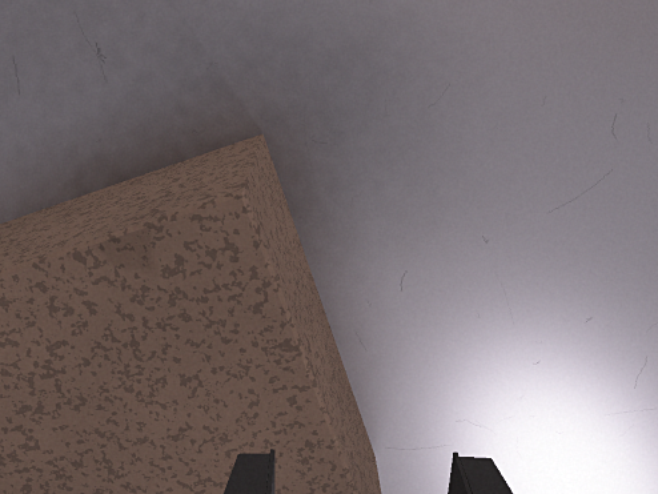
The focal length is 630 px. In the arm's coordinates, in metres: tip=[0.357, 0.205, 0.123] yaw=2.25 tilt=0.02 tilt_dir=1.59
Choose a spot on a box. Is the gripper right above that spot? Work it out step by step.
Box: pixel (119, 414)
Spot straight below the gripper: (336, 280)
Gap right in the image ≈ -0.049 m
Gap up in the image ≈ -0.005 m
Image right, in the arm's axes = (cos(yaw), sin(yaw)) = (cos(2.25), sin(2.25)) = (-0.628, 0.778)
Image up, in the arm's axes = (-sin(yaw), cos(yaw)) = (-0.778, -0.628)
Move = gap right × image right + gap up × image up = -0.049 × (-0.628, 0.778) + (-0.005) × (-0.778, -0.628) = (0.035, -0.035) m
Goal = tip + move = (0.357, 0.205) + (0.035, -0.035) = (0.392, 0.170) m
Length of the move = √(0.035² + (-0.035)²) = 0.049 m
Lined up (within 0.02 m)? 0.049 ≥ 0.02, so no
